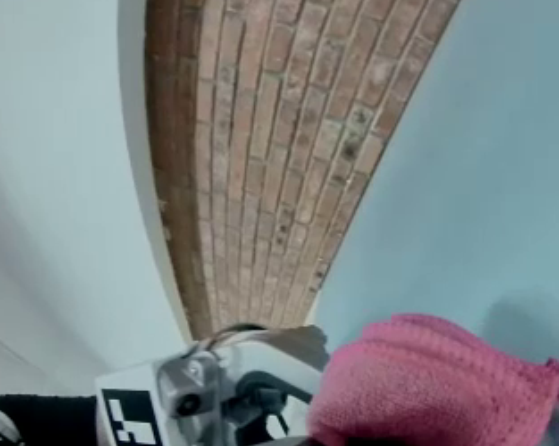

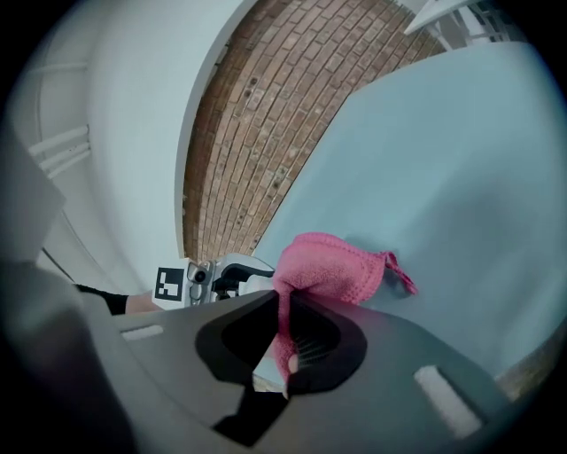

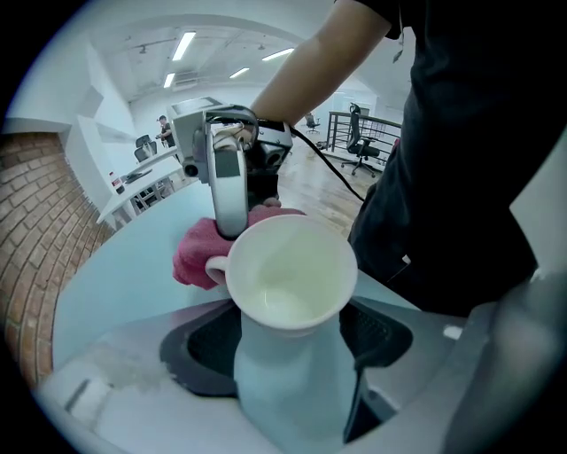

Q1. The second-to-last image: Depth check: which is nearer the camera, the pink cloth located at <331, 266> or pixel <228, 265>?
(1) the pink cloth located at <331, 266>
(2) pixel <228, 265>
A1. 1

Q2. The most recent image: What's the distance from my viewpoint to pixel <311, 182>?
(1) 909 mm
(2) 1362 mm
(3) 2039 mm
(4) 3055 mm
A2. 3

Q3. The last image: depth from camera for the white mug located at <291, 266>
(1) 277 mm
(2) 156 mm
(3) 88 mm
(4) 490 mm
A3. 3

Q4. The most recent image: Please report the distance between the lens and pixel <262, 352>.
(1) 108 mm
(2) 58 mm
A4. 1

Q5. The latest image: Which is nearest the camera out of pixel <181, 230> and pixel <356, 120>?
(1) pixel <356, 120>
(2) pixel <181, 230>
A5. 2

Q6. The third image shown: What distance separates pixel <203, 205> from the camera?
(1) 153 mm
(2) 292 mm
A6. 2

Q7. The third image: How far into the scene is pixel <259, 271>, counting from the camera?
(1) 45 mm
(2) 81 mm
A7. 2

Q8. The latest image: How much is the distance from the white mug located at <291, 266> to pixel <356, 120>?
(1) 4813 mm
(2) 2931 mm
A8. 2

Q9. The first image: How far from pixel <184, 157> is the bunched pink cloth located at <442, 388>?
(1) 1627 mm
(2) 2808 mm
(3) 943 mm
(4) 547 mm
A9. 3

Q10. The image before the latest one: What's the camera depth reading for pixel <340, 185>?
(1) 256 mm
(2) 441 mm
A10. 1

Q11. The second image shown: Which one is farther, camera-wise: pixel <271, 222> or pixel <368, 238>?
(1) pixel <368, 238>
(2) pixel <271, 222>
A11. 2

